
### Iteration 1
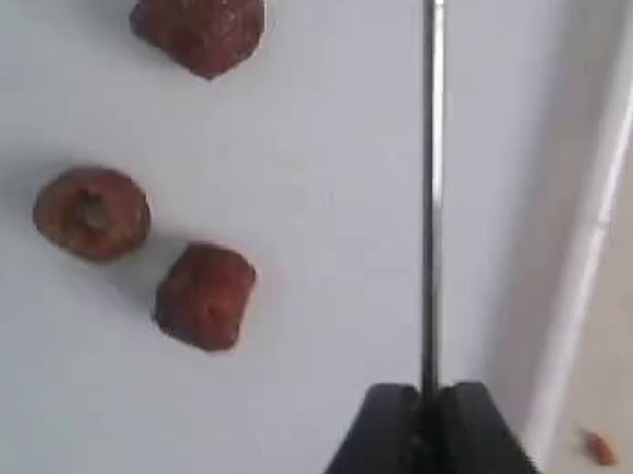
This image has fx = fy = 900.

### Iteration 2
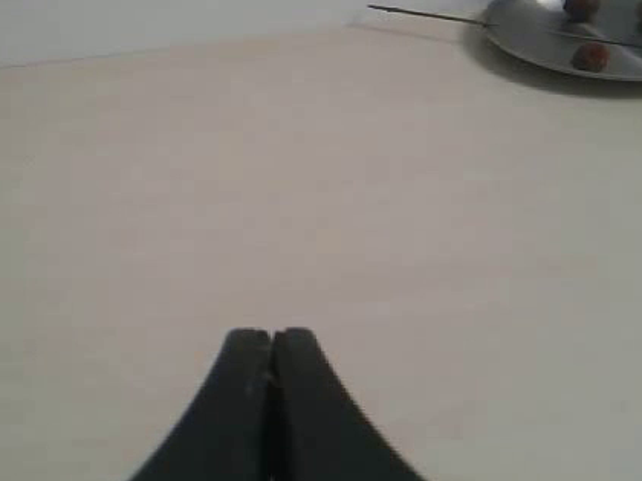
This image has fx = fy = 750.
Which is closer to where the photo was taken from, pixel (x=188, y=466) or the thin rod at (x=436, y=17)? pixel (x=188, y=466)
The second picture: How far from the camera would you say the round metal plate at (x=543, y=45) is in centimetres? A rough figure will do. 62
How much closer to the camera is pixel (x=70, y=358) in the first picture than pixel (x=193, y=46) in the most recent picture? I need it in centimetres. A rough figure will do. 39
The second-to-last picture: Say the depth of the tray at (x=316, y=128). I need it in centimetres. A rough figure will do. 22
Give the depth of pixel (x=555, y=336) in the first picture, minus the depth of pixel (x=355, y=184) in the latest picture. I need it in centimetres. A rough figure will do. -27
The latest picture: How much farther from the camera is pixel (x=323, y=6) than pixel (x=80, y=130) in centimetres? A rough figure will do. 11
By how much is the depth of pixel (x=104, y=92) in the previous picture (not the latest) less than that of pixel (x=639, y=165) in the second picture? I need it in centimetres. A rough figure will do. 27
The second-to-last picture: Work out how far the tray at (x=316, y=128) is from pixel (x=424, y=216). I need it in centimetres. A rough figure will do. 3
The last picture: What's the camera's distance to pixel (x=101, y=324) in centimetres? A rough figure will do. 38
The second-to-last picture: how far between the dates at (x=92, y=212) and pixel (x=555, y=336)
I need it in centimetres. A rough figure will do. 11
